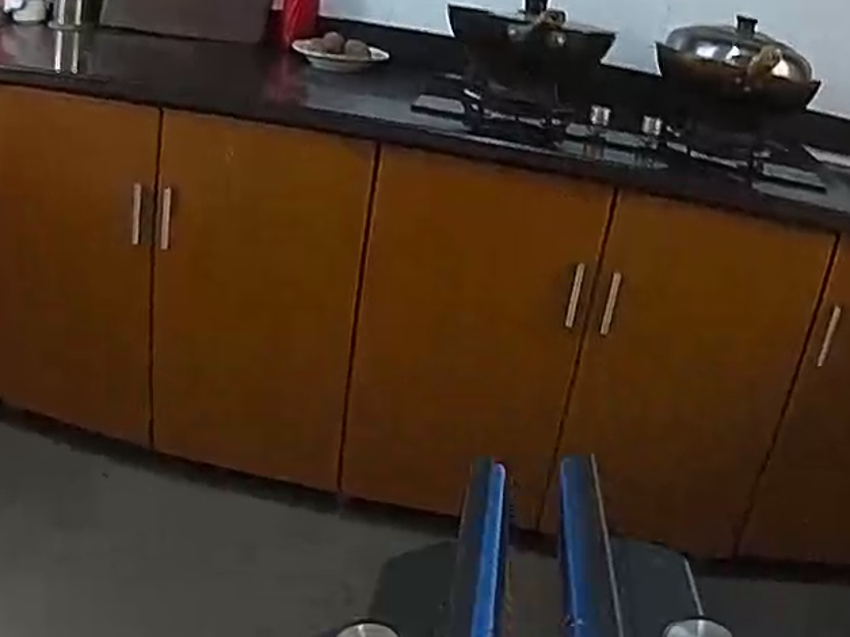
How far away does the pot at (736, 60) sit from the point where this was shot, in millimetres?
1418 mm

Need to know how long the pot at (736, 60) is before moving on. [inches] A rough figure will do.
11 in

